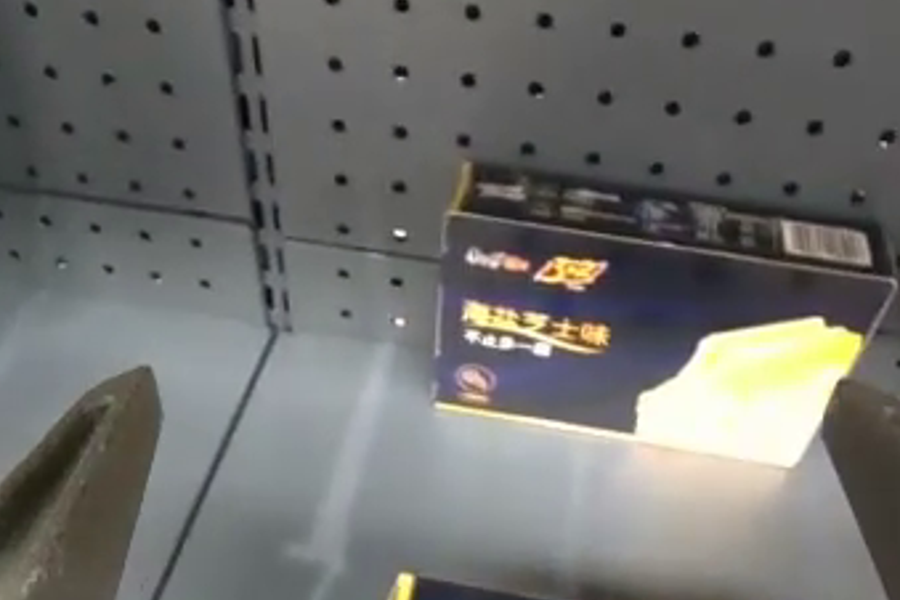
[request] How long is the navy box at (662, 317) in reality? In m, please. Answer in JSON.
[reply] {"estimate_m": 0.156}
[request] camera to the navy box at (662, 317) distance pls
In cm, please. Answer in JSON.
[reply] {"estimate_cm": 32.4}
